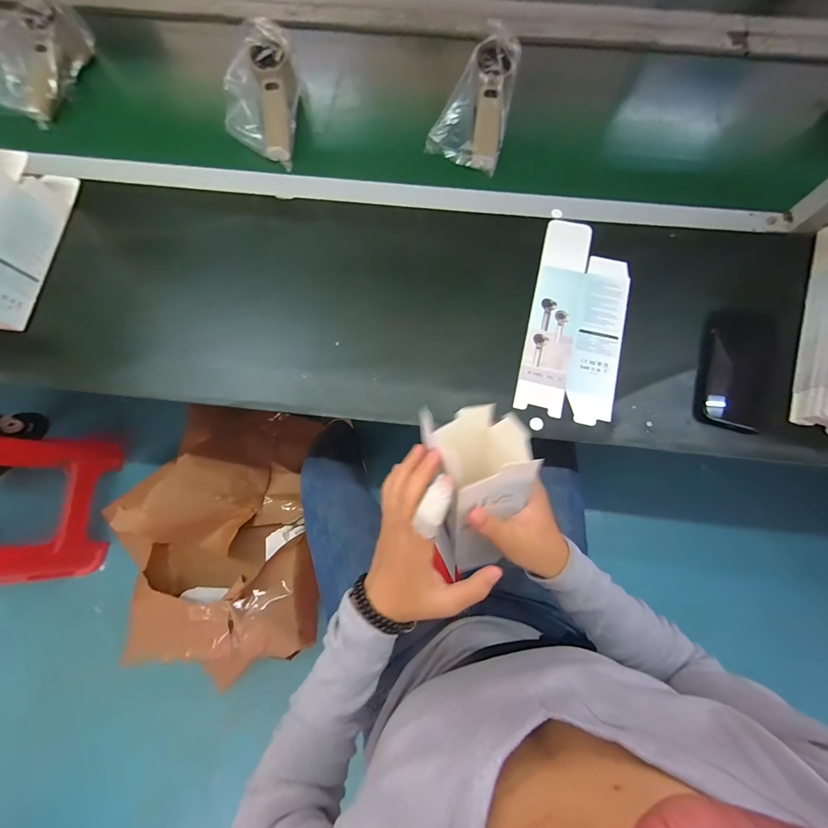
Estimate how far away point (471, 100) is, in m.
0.48
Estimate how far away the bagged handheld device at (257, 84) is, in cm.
51.0
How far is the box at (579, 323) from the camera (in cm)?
45.4
